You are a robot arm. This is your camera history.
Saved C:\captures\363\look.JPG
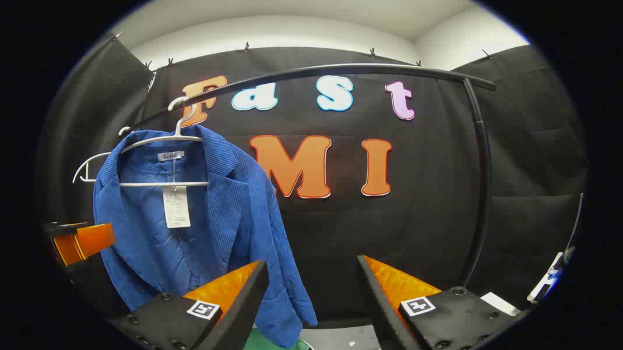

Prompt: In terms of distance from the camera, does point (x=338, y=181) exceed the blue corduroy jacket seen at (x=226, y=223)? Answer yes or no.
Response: yes

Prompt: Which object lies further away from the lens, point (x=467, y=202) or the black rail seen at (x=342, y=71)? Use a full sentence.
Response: As for point (x=467, y=202) and the black rail seen at (x=342, y=71), the farther away is point (x=467, y=202).

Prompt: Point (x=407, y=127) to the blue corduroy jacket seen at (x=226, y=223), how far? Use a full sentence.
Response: The straight-line distance between point (x=407, y=127) and the blue corduroy jacket seen at (x=226, y=223) is 1.017 m.

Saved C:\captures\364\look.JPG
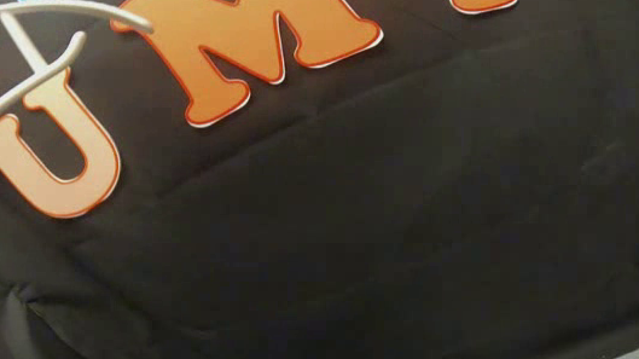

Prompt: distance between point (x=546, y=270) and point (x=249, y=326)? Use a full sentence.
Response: Measured in 3D, the distance from point (x=546, y=270) to point (x=249, y=326) is 0.748 m.

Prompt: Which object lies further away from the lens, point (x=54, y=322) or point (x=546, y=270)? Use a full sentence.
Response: Of point (x=54, y=322) and point (x=546, y=270), the one farther from the camera is point (x=546, y=270).

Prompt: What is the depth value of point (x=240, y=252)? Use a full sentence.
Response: From the lens, point (x=240, y=252) is about 0.747 m away.

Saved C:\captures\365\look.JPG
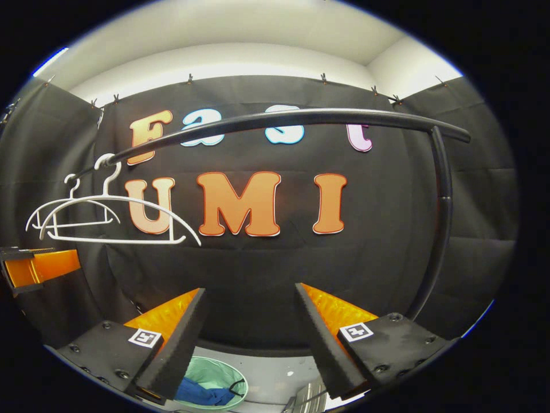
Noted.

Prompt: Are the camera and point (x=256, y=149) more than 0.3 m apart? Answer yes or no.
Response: yes

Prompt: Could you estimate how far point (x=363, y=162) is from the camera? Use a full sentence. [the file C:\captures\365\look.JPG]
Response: The distance from the camera to point (x=363, y=162) comes out to 0.861 m.

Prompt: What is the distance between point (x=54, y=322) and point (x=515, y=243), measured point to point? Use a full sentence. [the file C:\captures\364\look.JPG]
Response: From point (x=54, y=322) to point (x=515, y=243) it is 1.071 m.

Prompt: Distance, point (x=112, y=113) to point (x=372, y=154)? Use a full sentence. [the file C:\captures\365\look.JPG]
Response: The Euclidean distance from point (x=112, y=113) to point (x=372, y=154) measures 1.478 m.

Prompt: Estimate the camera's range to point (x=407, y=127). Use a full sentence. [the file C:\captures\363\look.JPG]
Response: Along the camera's viewing axis, point (x=407, y=127) is 0.927 m out.

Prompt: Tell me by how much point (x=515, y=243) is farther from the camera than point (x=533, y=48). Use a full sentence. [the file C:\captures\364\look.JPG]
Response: Point (x=515, y=243) is more remote from the camera than point (x=533, y=48) by 0.148 m.

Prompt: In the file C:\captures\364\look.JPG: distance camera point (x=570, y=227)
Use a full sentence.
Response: Judging by eye, point (x=570, y=227) is 0.791 m from the camera.

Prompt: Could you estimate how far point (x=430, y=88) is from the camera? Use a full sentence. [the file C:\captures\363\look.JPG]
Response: The distance between the lens and point (x=430, y=88) is 0.926 m.

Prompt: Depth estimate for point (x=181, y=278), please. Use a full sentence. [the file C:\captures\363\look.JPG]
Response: The estimated depth of point (x=181, y=278) from the camera is 0.288 m.

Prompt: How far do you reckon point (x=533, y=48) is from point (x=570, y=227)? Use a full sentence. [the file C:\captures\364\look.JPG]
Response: The direct distance between point (x=533, y=48) and point (x=570, y=227) works out to 0.465 m.

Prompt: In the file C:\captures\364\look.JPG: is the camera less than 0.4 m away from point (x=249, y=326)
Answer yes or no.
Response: no

